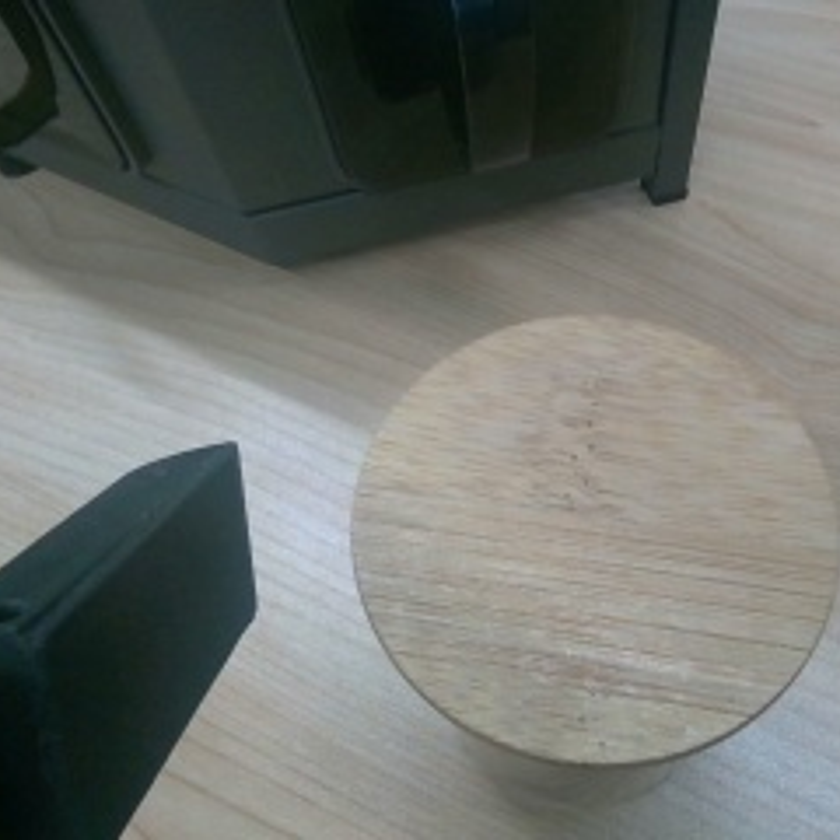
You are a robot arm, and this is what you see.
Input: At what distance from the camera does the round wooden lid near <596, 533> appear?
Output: 3.9 in.
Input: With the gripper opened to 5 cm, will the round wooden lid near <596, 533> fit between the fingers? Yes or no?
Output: No.
